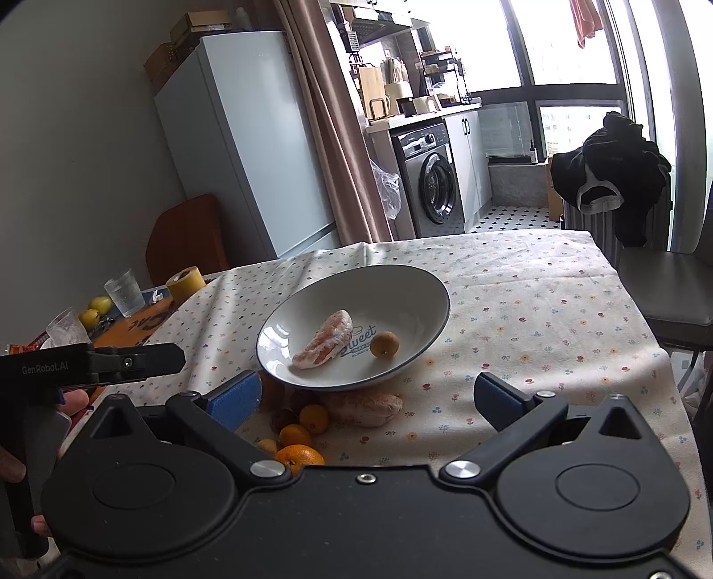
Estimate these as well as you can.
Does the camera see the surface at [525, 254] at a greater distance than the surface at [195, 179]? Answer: No
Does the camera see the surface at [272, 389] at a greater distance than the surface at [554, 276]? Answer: No
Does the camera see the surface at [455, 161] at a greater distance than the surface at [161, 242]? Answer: Yes
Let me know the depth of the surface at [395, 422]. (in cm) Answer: 26 cm
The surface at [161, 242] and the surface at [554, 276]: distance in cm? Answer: 141 cm
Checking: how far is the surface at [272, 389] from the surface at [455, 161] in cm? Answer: 217 cm
